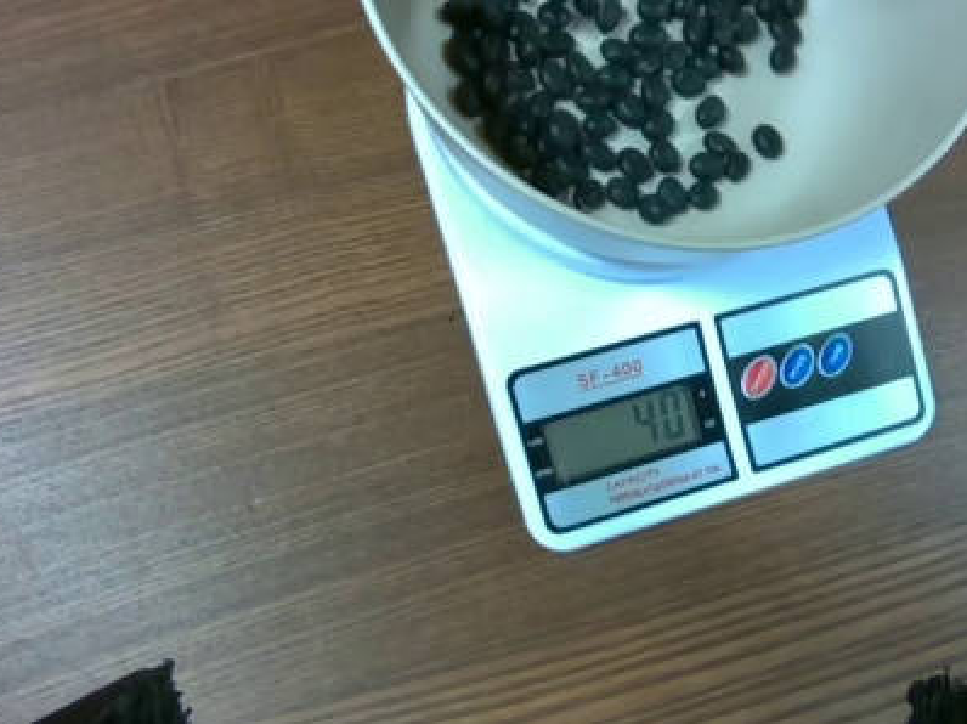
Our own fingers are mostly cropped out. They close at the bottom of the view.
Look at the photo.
Q: how far are the fingertips from the display @ [645, 426]?
=> Roughly 0.175 meters
In which direction and by how much should the end effector translate sideways to align with the scale @ [693, 385]?
=> 0.042 meters right
how far away is the scale @ [693, 385] from the camera in this shot
=> Roughly 0.266 meters
